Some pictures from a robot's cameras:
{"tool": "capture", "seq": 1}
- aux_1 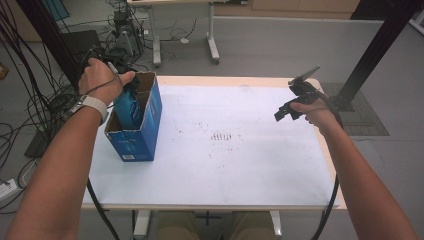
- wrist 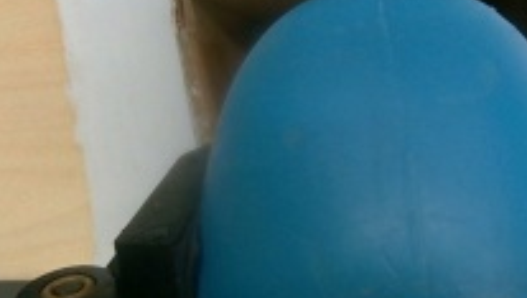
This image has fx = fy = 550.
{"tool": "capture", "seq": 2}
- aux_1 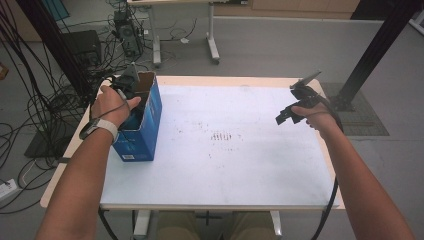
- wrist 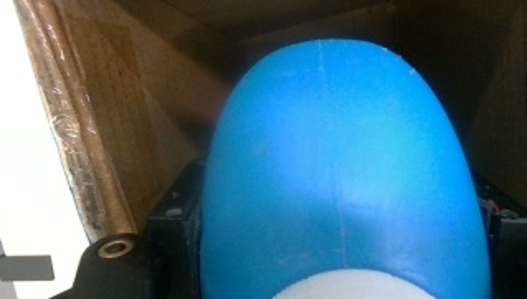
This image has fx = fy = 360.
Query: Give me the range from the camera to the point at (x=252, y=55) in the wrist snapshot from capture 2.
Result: 8.5 inches.
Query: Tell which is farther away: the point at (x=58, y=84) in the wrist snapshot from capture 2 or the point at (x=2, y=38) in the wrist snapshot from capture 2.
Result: The point at (x=2, y=38) in the wrist snapshot from capture 2, by depth.
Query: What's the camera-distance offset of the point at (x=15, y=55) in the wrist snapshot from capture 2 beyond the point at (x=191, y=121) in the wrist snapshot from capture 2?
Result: The point at (x=15, y=55) in the wrist snapshot from capture 2 is 5.7 inches farther back.
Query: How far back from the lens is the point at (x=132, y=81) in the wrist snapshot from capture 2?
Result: Estimated at 3.4 inches.
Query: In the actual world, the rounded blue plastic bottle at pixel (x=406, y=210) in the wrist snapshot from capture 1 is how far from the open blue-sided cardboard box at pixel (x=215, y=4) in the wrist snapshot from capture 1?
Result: The distance is about 4.1 inches.
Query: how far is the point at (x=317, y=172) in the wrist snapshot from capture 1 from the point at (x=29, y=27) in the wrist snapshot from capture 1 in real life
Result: It's about 12.5 inches.
